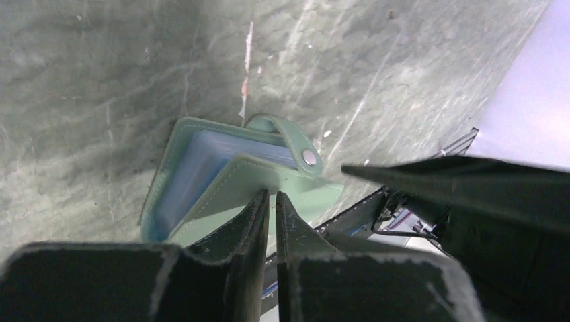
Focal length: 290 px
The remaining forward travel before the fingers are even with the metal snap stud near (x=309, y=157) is 21 mm.
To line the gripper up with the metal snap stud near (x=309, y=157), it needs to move 20 mm right.
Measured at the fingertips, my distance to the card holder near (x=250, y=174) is 21 mm.
